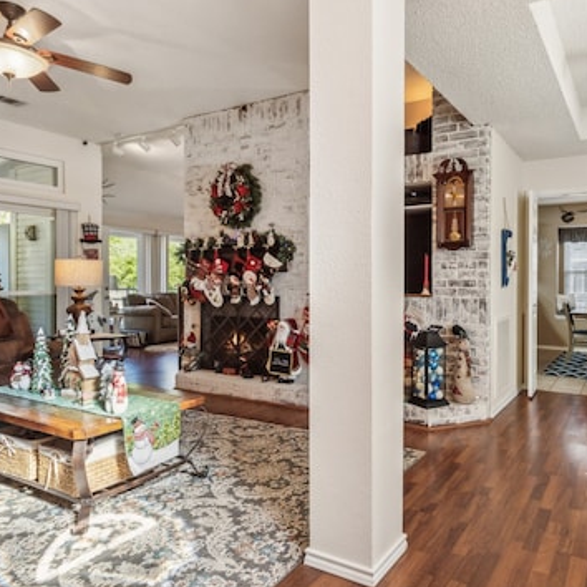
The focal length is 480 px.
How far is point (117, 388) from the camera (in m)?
2.561
